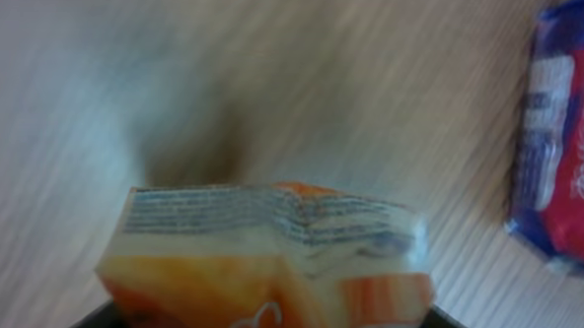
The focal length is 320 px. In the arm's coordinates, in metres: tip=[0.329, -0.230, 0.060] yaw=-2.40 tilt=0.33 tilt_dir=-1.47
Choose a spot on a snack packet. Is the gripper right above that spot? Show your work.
Snack packet: at (548, 213)
Where the gripper would land: (241, 212)
Offset right in the picture ~ 0.162 m
Offset up in the picture ~ -0.004 m
Picture right, in the arm's axes = (cos(yaw), sin(yaw)) = (cos(-2.40), sin(-2.40)) = (-0.737, -0.675)
Picture up, in the arm's axes = (-sin(yaw), cos(yaw)) = (0.675, -0.737)
Move = offset right * picture right + offset up * picture up = 0.162 * (-0.737, -0.675) + (-0.004) * (0.675, -0.737) = (-0.122, -0.106) m
Target = tip + move = (0.329, -0.230) + (-0.122, -0.106) = (0.207, -0.336) m
Length of the move = sqrt((-0.122)**2 + (-0.106)**2) = 0.162 m
Lined up (within 0.02 m)? 0.162 >= 0.02, so no
